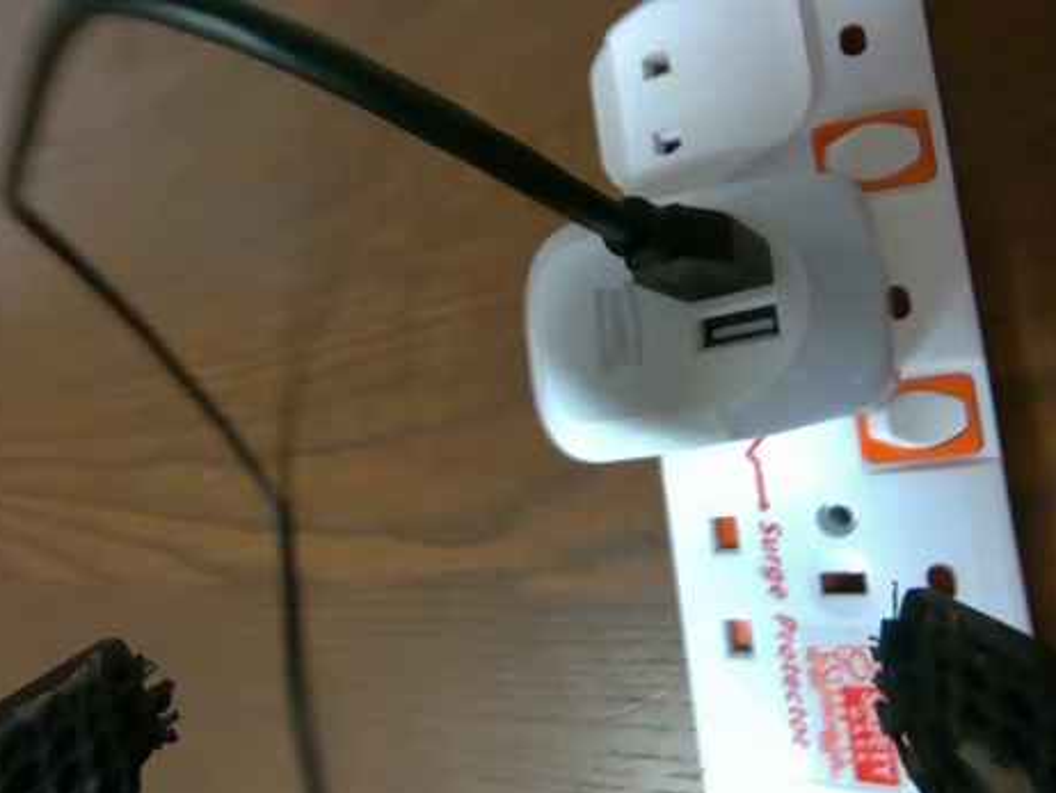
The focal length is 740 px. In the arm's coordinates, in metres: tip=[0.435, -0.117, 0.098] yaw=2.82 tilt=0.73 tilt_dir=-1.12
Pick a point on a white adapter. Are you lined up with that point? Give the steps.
White adapter: pixel (702, 343)
Going straight down, the gripper lands at: (689, 586)
Error right in the picture ≈ 0.014 m
Error up in the picture ≈ 0.049 m
Picture right, in the arm's axes = (cos(yaw), sin(yaw)) = (cos(2.82), sin(2.82)) = (-0.949, 0.316)
Picture up, in the arm's axes = (-sin(yaw), cos(yaw)) = (-0.316, -0.949)
Move = error right * picture right + error up * picture up = 0.014 * (-0.949, 0.316) + 0.049 * (-0.316, -0.949) = (-0.029, -0.042) m
New position = tip + move = (0.435, -0.117) + (-0.029, -0.042) = (0.406, -0.159) m
Length of the move = sqrt((-0.029)^2 + (-0.042)^2) = 0.051 m
Lined up (within 0.02 m)? 0.051 >= 0.02, so no
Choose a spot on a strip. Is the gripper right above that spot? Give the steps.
Strip: pixel (805, 641)
Going straight down, the gripper lands at: (689, 586)
Error right in the picture ≈ 0.025 m
Error up in the picture ≈ -0.009 m
Picture right, in the arm's axes = (cos(yaw), sin(yaw)) = (cos(2.82), sin(2.82)) = (-0.949, 0.316)
Picture up, in the arm's axes = (-sin(yaw), cos(yaw)) = (-0.316, -0.949)
Move = error right * picture right + error up * picture up = 0.025 * (-0.949, 0.316) + (-0.009) * (-0.316, -0.949) = (-0.021, 0.016) m
New position = tip + move = (0.435, -0.117) + (-0.021, 0.016) = (0.414, -0.101) m
Length of the move = sqrt((-0.021)^2 + 0.016^2) = 0.026 m
Lined up (within 0.02 m)? 0.026 >= 0.02, so no
